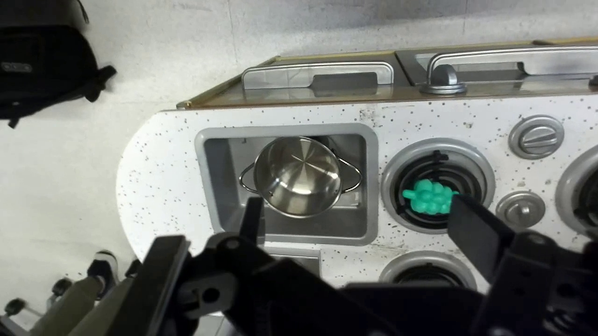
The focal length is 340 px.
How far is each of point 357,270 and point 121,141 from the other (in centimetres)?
108.5

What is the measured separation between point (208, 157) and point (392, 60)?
1.526 feet

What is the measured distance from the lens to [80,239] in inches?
61.65

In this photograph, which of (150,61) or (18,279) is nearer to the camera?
(150,61)

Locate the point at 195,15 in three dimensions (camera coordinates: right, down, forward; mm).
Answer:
(-306, -457, 1017)

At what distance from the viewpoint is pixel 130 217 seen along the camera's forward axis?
1.965ft

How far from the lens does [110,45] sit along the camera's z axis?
3.683 ft

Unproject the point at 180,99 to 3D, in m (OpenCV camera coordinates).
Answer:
(-0.397, -0.232, 1.147)

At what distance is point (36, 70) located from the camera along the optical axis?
0.990 m

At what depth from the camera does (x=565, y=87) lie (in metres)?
0.402

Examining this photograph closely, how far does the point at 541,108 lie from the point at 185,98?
101.2 cm

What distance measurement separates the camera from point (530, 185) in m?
0.427

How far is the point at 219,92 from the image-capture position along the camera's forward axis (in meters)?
0.586

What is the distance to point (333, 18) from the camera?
0.934 metres

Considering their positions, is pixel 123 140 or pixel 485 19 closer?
pixel 485 19

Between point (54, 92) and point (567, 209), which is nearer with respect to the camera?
point (567, 209)

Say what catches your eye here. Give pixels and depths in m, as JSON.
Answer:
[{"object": "green toy", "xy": [427, 198], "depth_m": 0.402}, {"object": "sink", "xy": [371, 186], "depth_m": 0.468}, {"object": "shoe", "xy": [102, 273], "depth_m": 1.589}, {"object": "floor", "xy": [163, 60], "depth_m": 1.103}]

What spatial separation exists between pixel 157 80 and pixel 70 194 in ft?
2.359
